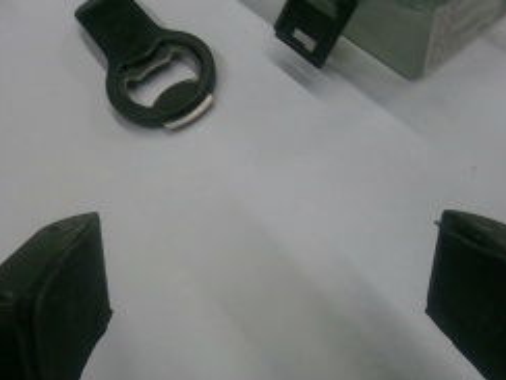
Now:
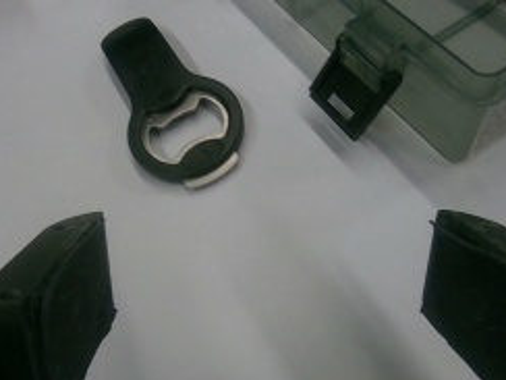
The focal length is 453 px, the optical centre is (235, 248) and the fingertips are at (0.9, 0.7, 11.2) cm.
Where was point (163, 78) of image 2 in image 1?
[136, 35]
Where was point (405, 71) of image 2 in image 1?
out of view
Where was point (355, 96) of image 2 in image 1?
[316, 26]
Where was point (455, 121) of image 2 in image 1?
[406, 38]
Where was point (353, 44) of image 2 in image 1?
out of view
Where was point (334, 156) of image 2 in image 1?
[302, 88]
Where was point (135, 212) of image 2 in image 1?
[118, 162]
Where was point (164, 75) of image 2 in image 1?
[137, 33]
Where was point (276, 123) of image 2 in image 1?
[245, 64]
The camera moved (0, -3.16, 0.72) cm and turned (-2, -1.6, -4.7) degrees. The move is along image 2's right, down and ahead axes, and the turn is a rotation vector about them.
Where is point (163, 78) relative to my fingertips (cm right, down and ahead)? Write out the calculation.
Same point in image 1: (136, 35)
Lens distortion: small
Corrected for the turn = (136, 35) rotated by (2, 1.6, 4.7) degrees = (166, 10)
Shift in y = 10 - 78 = -68 px
Pixels from centre = 10 - 248 = -238 px
Depth = (focal length * move down - pixels from centre * move ahead) / shift = (453 * (-3.16) - (-238) * 0.72) / (-68) = (-1431.48 - (-171.36)) / (-68) = -1260.12 / (-68) = 18.5 cm
Right of the camera = (x - centre x) * depth / focal length = (163 - 235) * 18.5 / 453 = -2.9 cm
Down from the camera = (y - centre y) * depth / focal length = (78 - 248) * 18.5 / 453 = -6.9 cm
Offset = (right, down, depth) - fingertips = (-2.9, -6.9, 18.5) - (0.9, 0.7, 11.2) = (-3.8, -7.6, 7.3) cm
If I closed now, would that point be between the fingertips? no
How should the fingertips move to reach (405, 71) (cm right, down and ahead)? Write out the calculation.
Same point in image 1: out of view, so can't triangulate
Estimated depth ≈ 13.9 cm
Right of the camera = (x - centre x) * depth / focal length = (405 - 235) * 13.9 / 453 = 5.2 cm
Down from the camera = (y - centre y) * depth / focal length = (71 - 248) * 13.9 / 453 = -5.4 cm
Offset = (right, down, depth) - fingertips = (5.2, -5.4, 13.9) - (0.9, 0.7, 11.2) = (4.3, -6.1, 2.7) cm
If I closed now, would that point be between the fingertips? no
